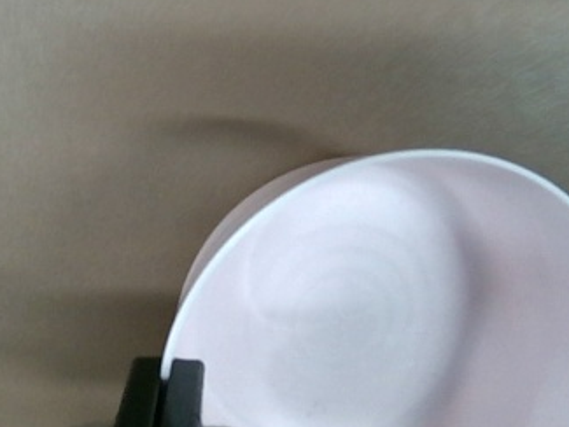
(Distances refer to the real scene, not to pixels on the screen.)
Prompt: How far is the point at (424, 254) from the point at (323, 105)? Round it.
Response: The straight-line distance between the point at (424, 254) and the point at (323, 105) is 2 inches.

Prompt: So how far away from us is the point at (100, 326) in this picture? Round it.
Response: The depth of the point at (100, 326) is 8 inches.

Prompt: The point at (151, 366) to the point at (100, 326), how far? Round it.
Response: The real-world distance between the point at (151, 366) and the point at (100, 326) is approximately 2 inches.

